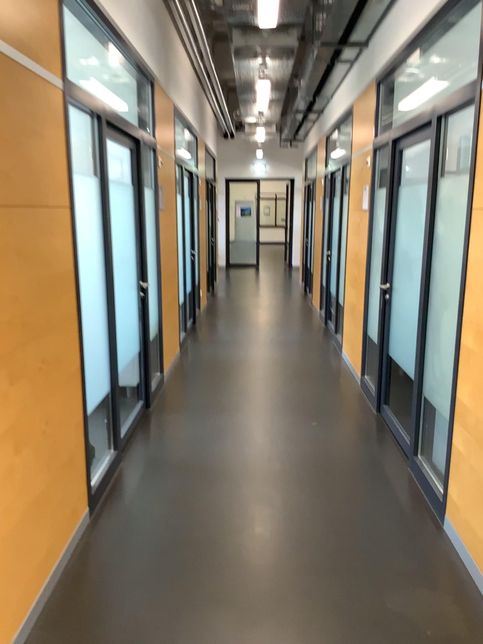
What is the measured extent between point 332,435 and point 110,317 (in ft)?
5.70

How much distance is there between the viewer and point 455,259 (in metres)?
2.78

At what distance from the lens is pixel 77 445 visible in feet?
8.47

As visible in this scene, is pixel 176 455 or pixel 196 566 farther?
pixel 176 455

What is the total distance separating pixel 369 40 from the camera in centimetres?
447

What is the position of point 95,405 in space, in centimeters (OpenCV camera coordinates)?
(-107, 66, 394)

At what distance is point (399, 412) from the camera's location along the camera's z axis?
4.09 meters

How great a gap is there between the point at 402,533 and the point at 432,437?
0.60m

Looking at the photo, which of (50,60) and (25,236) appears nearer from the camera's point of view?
(25,236)

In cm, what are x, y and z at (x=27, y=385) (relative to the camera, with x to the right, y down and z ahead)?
(-79, 26, 198)

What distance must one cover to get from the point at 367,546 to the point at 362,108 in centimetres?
364

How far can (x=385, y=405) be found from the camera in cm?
431

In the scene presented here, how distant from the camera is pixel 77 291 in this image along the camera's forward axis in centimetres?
259

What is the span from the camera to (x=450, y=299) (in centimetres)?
282

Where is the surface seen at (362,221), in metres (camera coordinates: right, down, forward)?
(1.08, -0.83, 4.74)

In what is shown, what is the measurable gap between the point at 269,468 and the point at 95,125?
224 centimetres

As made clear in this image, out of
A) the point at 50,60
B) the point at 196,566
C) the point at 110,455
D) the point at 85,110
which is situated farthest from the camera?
the point at 110,455

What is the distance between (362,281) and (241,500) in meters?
2.58

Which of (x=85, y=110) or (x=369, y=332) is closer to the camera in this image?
(x=85, y=110)

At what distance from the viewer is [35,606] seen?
6.84 ft

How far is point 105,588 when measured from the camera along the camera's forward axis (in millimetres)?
2248

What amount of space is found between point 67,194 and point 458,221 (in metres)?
1.91

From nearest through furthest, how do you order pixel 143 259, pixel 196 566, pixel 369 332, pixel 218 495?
1. pixel 196 566
2. pixel 218 495
3. pixel 143 259
4. pixel 369 332
